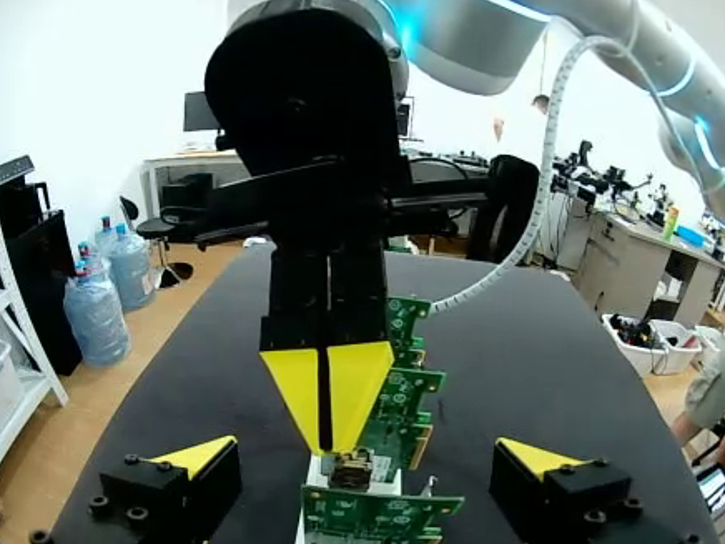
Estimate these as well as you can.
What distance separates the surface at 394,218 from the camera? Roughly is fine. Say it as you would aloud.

fifteen centimetres

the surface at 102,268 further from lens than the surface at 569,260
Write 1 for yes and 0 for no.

0

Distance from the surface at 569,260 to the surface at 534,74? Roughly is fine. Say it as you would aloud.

one hundred fifty-eight centimetres

